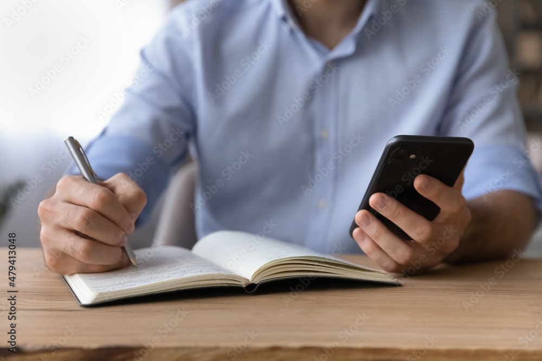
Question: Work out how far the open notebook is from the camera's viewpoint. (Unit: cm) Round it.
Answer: Its depth is about 56cm.

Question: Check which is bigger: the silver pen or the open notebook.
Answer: I'd go with the open notebook.

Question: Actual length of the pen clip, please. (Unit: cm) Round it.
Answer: close to 4cm

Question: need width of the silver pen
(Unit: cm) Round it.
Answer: Roughly 1cm.

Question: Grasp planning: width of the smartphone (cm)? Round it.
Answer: 8cm wide.

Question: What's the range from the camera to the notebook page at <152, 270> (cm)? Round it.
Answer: Depth: 57cm.

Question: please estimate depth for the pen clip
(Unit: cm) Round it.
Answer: Depth: 62cm.

